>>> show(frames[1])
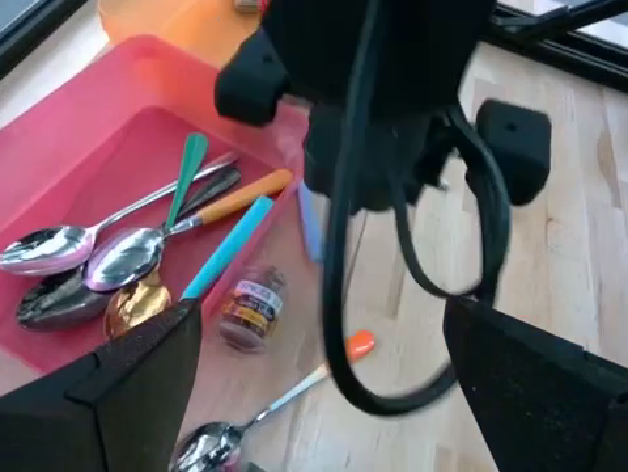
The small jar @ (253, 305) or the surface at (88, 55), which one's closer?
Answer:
the small jar @ (253, 305)
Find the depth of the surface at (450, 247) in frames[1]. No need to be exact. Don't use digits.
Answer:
sixteen inches
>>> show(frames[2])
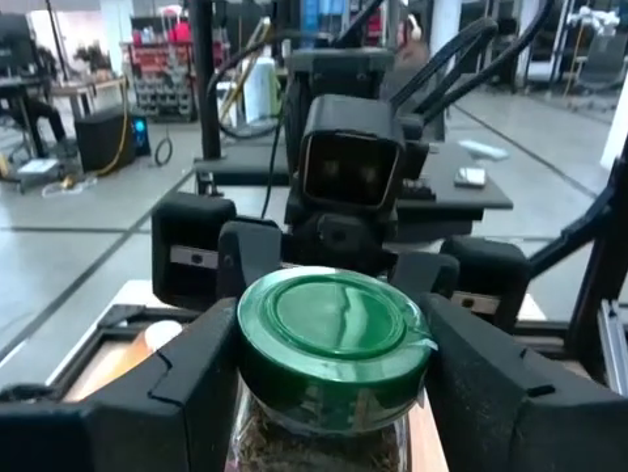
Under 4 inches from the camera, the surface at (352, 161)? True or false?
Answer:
false
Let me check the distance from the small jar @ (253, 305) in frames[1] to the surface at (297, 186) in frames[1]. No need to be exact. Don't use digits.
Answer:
six inches
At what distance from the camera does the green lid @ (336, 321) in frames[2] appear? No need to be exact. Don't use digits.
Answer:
four inches
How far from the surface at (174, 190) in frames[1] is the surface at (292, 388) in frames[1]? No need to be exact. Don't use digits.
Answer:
seven inches
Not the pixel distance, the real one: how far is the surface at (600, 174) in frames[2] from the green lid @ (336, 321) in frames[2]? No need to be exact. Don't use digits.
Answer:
one hundred ninety-three inches
